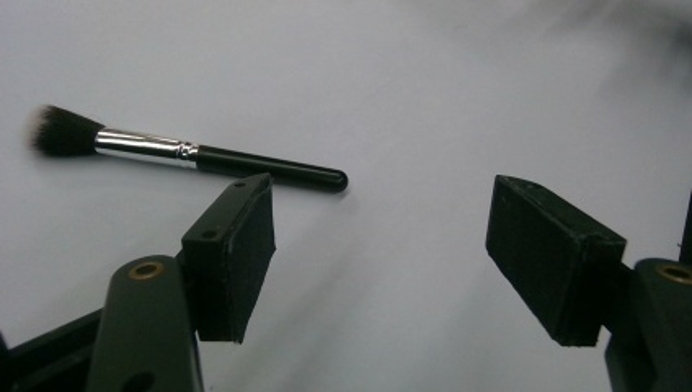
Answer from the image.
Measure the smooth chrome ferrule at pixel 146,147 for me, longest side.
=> Approx. 4.8 centimeters
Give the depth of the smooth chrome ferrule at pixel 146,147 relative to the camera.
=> Approx. 17.2 centimeters
